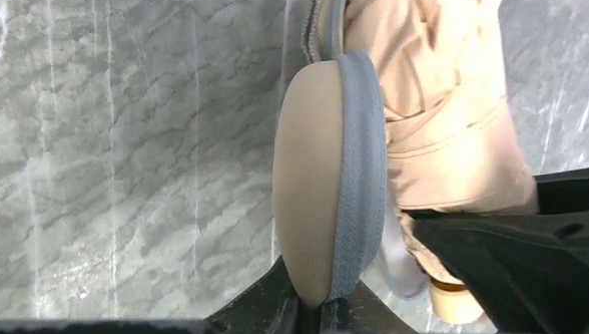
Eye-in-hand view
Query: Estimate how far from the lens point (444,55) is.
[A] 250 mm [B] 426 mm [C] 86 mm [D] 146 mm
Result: [D]
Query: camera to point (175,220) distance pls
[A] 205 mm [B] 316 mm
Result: [A]
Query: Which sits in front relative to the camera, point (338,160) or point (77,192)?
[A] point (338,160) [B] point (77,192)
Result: [A]
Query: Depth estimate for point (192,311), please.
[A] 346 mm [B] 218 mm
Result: [B]
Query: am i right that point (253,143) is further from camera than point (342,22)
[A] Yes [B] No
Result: [A]
